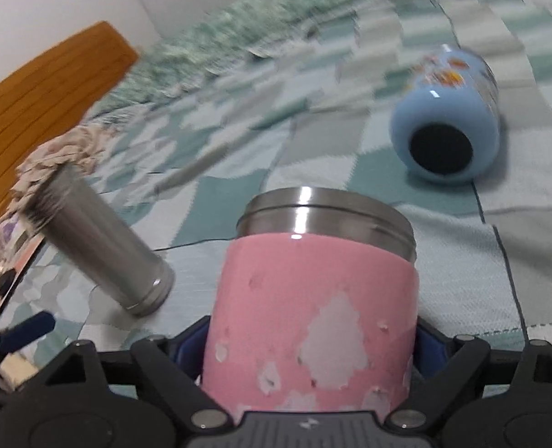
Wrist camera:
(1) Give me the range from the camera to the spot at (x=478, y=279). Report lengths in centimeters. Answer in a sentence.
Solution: The distance between the lens and the spot at (x=478, y=279) is 16.1 cm.
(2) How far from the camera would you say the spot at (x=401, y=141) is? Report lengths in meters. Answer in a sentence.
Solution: The camera is separated from the spot at (x=401, y=141) by 0.226 m.
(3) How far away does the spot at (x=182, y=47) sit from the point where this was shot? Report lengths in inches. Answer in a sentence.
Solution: The z-distance from the camera to the spot at (x=182, y=47) is 43.3 in.
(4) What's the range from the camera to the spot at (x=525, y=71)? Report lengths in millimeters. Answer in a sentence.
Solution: The range from the camera to the spot at (x=525, y=71) is 287 mm.
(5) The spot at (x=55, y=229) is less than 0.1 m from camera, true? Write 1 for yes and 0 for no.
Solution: 0
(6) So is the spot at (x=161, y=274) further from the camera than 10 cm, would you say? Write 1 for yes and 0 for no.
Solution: 1
